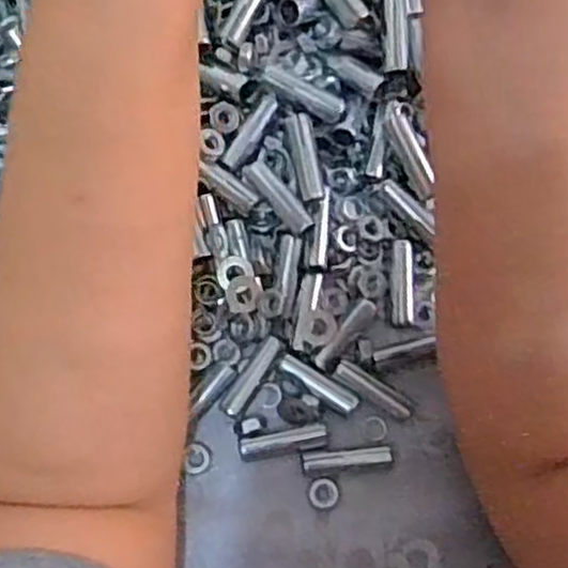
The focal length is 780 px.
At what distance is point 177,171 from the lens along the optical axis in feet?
0.74

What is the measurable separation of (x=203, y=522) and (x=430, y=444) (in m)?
0.11

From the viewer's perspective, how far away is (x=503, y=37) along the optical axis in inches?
9.01

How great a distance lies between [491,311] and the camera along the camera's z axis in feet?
0.90

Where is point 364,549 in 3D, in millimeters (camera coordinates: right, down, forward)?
(35, 115, 332)

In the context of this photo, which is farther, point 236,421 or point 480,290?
point 236,421

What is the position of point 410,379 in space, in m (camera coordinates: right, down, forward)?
(0.057, 0.044, 0.358)

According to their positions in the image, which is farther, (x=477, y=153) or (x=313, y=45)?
(x=313, y=45)

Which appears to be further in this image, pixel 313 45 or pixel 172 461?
pixel 313 45

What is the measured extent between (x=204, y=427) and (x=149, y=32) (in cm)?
20.3

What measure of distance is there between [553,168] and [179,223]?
0.12m

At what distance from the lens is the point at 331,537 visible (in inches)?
13.06

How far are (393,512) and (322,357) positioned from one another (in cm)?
7.4

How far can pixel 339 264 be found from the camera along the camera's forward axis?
14.42 inches

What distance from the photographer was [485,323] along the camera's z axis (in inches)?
10.96

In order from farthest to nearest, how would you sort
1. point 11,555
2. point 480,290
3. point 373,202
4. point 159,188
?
point 373,202 → point 480,290 → point 11,555 → point 159,188

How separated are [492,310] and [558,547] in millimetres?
88

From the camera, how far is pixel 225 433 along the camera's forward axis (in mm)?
339

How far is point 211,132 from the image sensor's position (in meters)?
0.35

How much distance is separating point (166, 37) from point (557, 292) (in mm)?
153

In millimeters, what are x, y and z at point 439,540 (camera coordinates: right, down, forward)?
(67, 112, 337)

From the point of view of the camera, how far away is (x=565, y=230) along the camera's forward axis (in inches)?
10.02

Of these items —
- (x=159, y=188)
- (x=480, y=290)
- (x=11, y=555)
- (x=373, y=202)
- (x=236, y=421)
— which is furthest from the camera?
(x=373, y=202)
